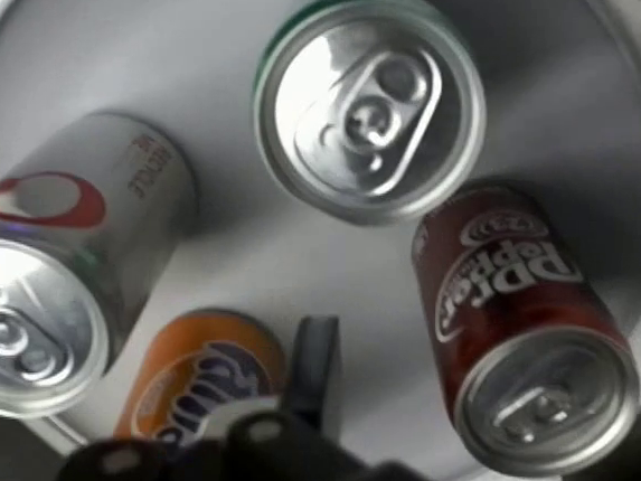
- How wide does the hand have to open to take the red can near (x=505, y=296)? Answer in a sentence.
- The real width of the red can near (x=505, y=296) is roughly 0.052m.
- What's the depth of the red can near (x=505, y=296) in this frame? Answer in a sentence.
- The camera sees the red can near (x=505, y=296) at a depth of 0.236m.
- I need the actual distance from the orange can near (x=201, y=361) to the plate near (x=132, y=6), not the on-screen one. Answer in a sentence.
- The vector from the orange can near (x=201, y=361) to the plate has a length of 0.125m.
